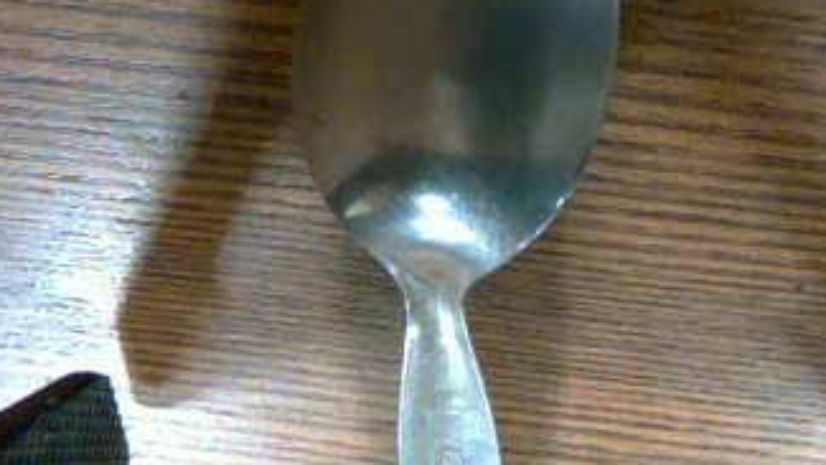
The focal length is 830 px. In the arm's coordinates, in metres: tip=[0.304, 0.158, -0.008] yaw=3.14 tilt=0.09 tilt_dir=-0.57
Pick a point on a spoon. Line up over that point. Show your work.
Spoon: pixel (456, 39)
Going straight down, the gripper lands at: (512, 395)
Gap right in the image: about -0.003 m
Gap up in the image: about 0.048 m
Image right, in the arm's axes = (cos(yaw), sin(yaw)) = (cos(3.14), sin(3.14)) = (-1.000, 0.002)
Image up, in the arm's axes = (-sin(yaw), cos(yaw)) = (-0.002, -1.000)
Move = gap right * image right + gap up * image up = -0.003 * (-1.000, 0.002) + 0.048 * (-0.002, -1.000) = (0.003, -0.048) m
Target = tip + move = (0.304, 0.158) + (0.003, -0.048) = (0.307, 0.110) m
Distance to move = sqrt(0.003^2 + (-0.048)^2) = 0.048 m
Lined up already (within 0.02 m)? 0.048 >= 0.02, so no
